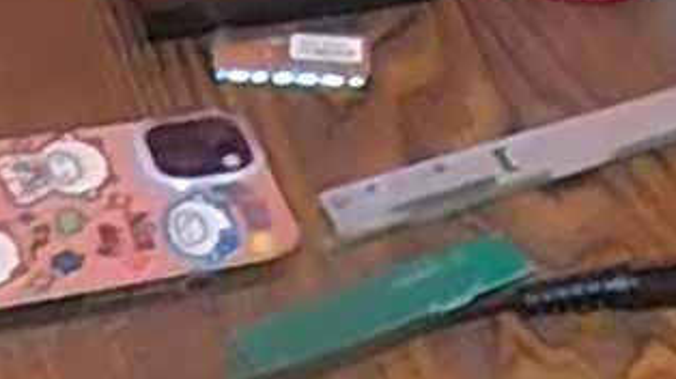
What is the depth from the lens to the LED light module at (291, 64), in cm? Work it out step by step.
Opposite edges: (210, 60), (370, 60)
Physical span parallel to the image plane ≈ 5.4 cm
Apparent span = 370 - 210 = 160 px
Focal length ≈ 1500 px
Distance from the camera = focal length × physical span / apparent span = 1500 × 5.4 / 160 = 50.6 cm
